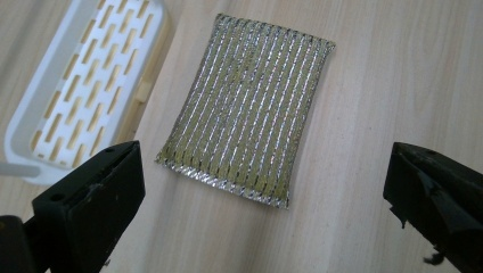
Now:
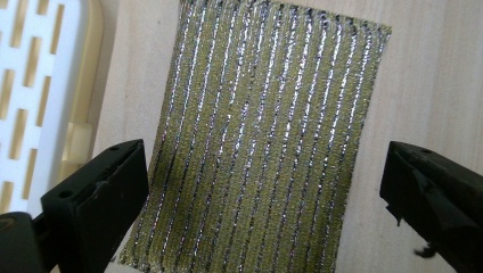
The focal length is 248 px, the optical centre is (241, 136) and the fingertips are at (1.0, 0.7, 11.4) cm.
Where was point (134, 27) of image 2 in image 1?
[186, 32]
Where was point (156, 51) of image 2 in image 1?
[196, 46]
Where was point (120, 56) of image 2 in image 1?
[175, 45]
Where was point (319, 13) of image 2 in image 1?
[293, 32]
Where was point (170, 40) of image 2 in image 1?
[206, 40]
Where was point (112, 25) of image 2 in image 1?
[174, 29]
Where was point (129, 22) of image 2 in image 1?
[184, 28]
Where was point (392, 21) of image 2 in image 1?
[336, 40]
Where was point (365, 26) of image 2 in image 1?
[319, 41]
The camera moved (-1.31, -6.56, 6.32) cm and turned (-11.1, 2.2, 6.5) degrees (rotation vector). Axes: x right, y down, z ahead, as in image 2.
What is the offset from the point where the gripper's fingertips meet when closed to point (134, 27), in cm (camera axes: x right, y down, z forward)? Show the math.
Same point in image 1: (186, 32)
Lens distortion: small
Corrected for the turn = (186, 32) rotated by (11.1, -2.2, -6.5) degrees = (154, -23)
Shift in y = -23 − 27 = -50 px
Pixels from centre = -23 − 136 = -159 px
Depth = (focal length × move down − pixels from centre × move ahead) ÷ shift = (248 × (-6.56) − (-159) × 6.32) ÷ (-50) = (-1626.88 − (-1004.88)) ÷ (-50) = -622 ÷ (-50) = 12.4 cm
Right of the camera = (x − centre x) × depth ÷ focal length = (134 − 241) × 12.4 ÷ 248 = -5.3 cm
Down from the camera = (y − centre y) × depth ÷ focal length = (27 − 136) × 12.4 ÷ 248 = -5.5 cm
From the fingertips = (right, down, depth) − fingertips = (-5.3, -5.5, 12.4) − (1.0, 0.7, 11.4) = (-6.3, -6.2, 1.0) cm
If I closed now, would that point be between the fingertips? no
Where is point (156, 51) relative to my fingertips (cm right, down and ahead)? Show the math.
Same point in image 1: (196, 46)
Lens distortion: small
Corrected for the turn = (196, 46) rotated by (11.1, -2.2, -6.5) degrees = (167, -7)
Shift in y = -7 − 51 = -58 px
Pixels from centre = -7 − 136 = -143 px
Depth = (focal length × move down − pixels from centre × move ahead) ÷ shift = (248 × (-6.56) − (-143) × 6.32) ÷ (-58) = (-1626.88 − (-903.76)) ÷ (-58) = -723.12 ÷ (-58) = 12.5 cm
Right of the camera = (x − centre x) × depth ÷ focal length = (156 − 241) × 12.5 ÷ 248 = -4.3 cm
Down from the camera = (y − centre y) × depth ÷ focal length = (51 − 136) × 12.5 ÷ 248 = -4.3 cm
From the fingertips = (right, down, depth) − fingertips = (-4.3, -4.3, 12.5) − (1.0, 0.7, 11.4) = (-5.3, -5.0, 1.1) cm
If I closed now, would that point be between the fingertips? no
